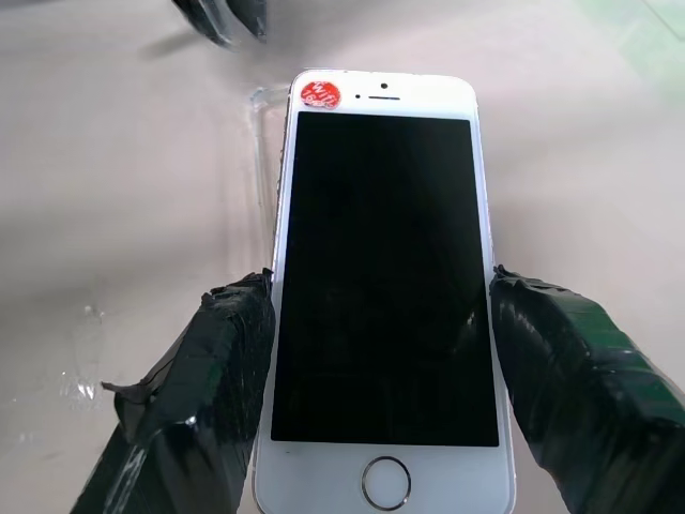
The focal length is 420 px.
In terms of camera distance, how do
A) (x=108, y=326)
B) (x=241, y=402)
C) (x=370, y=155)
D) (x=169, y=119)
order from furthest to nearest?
(x=169, y=119) → (x=108, y=326) → (x=370, y=155) → (x=241, y=402)

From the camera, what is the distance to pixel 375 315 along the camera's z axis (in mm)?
97

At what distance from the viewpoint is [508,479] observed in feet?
0.284

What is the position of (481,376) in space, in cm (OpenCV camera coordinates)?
(3.1, 2.6, 9.2)

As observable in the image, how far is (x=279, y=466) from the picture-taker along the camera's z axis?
0.086m

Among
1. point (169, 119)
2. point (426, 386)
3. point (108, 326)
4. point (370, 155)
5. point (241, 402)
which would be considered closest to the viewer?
point (241, 402)

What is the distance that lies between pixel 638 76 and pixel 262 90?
0.180 metres

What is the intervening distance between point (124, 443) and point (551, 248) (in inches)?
5.87

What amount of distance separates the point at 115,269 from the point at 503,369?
14.1cm

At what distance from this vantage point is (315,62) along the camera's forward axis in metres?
0.209

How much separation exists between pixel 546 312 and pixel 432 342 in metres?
0.028

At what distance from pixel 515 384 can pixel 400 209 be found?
0.049 m

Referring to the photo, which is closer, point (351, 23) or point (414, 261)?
point (414, 261)

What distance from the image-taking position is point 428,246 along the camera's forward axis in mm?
104

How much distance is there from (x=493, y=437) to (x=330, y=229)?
0.196 feet

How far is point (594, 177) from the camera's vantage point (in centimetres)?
17.0

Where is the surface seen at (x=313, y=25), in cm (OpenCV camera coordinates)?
(-1.3, -12.3, 22.3)

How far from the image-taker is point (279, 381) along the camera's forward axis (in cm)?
9.1

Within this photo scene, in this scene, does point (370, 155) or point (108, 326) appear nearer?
point (370, 155)

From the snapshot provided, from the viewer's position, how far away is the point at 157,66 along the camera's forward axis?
0.696ft

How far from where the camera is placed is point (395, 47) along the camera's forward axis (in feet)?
0.701

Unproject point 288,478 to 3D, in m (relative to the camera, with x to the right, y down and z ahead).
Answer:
(-0.010, 0.045, 0.085)

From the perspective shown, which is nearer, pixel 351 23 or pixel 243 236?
pixel 243 236
